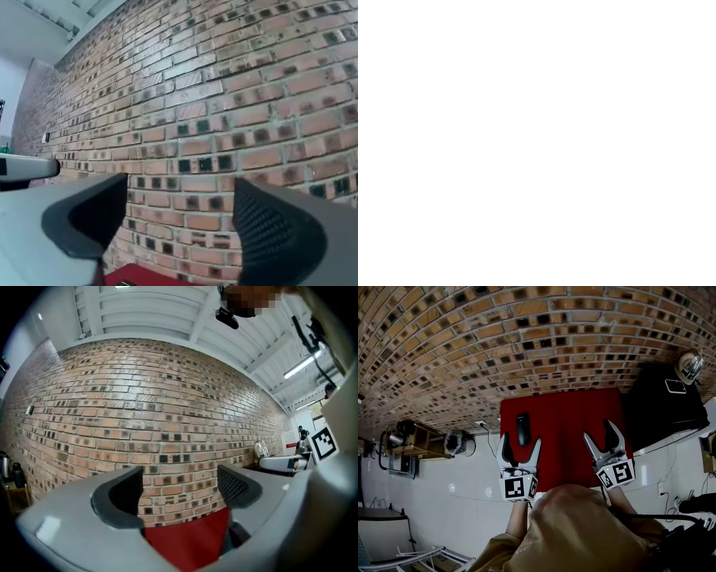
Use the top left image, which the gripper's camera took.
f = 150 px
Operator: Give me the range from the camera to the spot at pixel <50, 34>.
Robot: 1107 millimeters
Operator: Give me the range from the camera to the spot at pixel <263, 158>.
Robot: 458 millimeters
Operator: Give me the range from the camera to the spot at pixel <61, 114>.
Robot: 1079 millimeters
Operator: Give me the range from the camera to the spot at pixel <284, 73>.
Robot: 419 millimeters
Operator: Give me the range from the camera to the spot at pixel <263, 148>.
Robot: 457 millimeters
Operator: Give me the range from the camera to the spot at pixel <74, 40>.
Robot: 1161 millimeters
